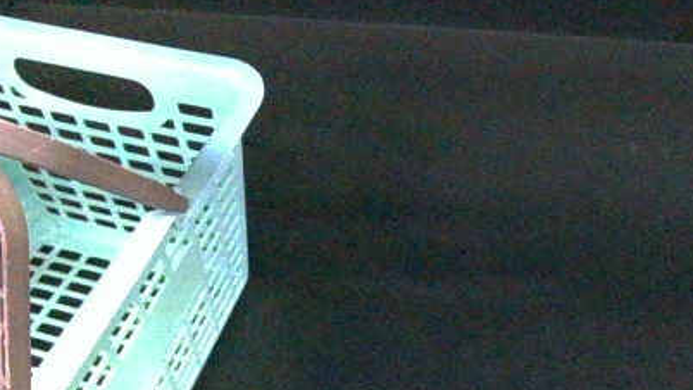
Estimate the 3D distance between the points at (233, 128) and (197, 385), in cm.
19.6
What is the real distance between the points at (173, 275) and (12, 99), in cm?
23.8
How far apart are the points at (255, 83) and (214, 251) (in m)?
0.117
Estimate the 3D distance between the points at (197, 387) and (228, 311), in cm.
6.7
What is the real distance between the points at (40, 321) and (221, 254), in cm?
17.3
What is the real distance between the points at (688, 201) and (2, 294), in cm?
58.8
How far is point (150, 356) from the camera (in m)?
0.411
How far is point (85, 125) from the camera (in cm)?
51.1
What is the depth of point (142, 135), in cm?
49.4
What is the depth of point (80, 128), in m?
0.511
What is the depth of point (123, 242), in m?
0.344
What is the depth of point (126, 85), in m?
0.492
